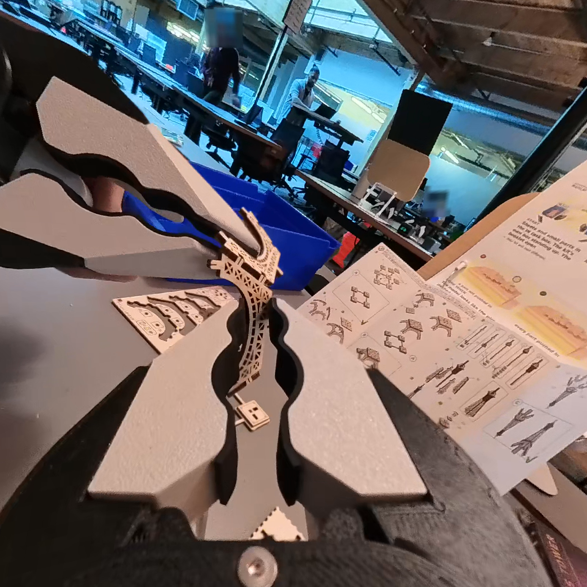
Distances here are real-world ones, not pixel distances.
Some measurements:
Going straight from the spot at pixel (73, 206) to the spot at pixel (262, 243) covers 3 in.
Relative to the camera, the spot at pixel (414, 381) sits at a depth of 17 in.
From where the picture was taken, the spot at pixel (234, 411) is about 11 in away.
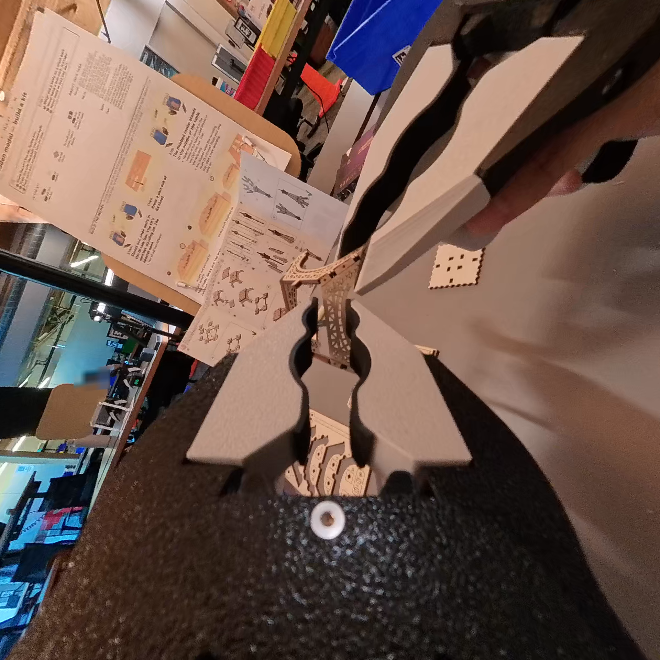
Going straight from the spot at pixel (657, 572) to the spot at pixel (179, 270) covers 23 in.
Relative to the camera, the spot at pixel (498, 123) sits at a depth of 4 in.
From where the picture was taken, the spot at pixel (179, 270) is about 19 in away.
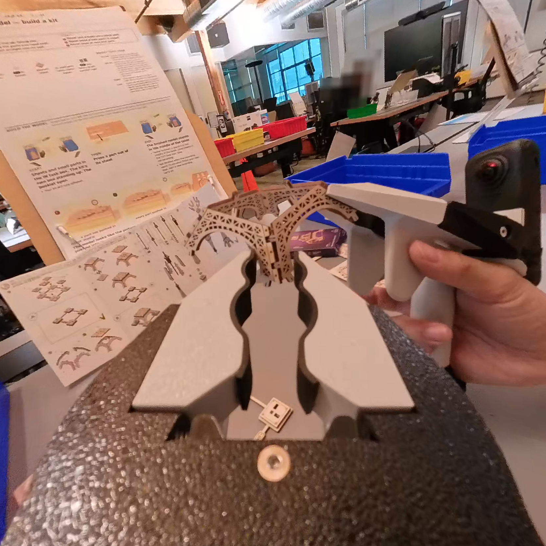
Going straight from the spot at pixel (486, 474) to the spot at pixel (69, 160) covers 23 in.
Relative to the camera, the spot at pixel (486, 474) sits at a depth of 2 in.
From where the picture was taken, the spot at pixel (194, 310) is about 4 in away.
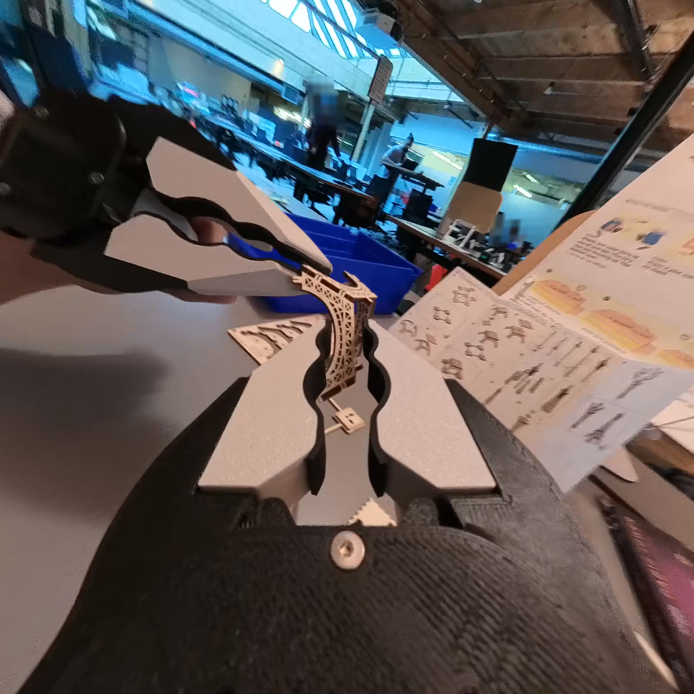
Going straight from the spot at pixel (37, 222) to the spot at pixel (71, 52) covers 142 in.
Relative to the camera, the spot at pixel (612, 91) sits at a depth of 173 in.
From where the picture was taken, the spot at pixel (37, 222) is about 5 in away.
